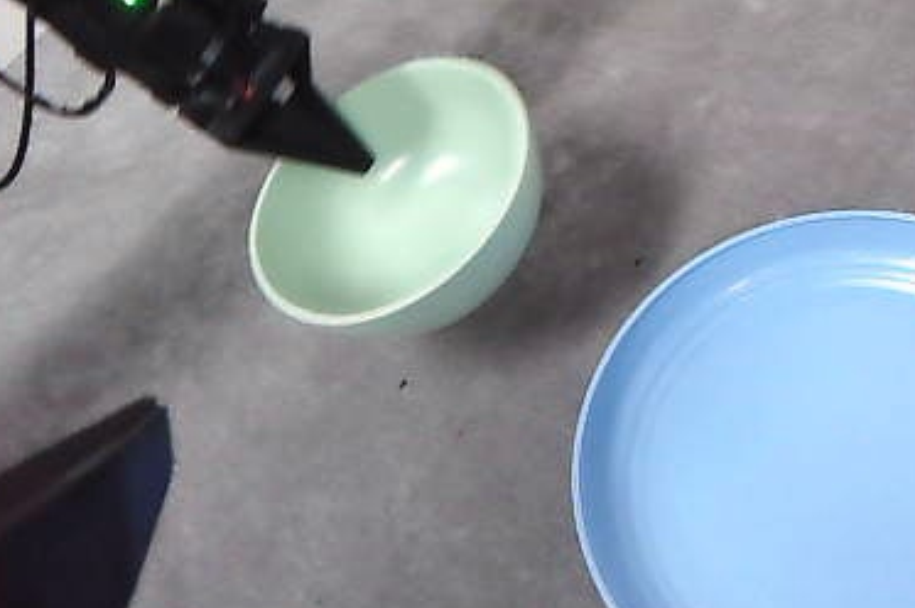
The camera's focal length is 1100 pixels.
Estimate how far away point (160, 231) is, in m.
0.628
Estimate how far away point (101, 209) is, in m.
0.660
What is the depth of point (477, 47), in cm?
64.0
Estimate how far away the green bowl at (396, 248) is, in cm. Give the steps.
Actual size ≈ 13.7 cm
Edges: (297, 319), (516, 91)
Size in pixels = √((516 − 297)² + (319 − 91)²) = 316 px
Depth = focal length × actual size / size in pixels = 1100 × 13.7 / 316 = 47.7 cm
